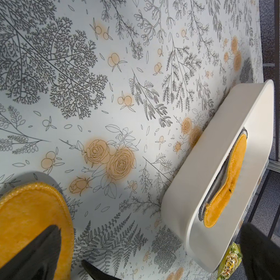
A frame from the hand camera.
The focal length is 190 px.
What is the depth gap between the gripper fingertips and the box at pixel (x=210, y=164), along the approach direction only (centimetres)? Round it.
about 18 centimetres

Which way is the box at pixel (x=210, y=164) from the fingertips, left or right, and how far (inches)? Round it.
right by 4 inches

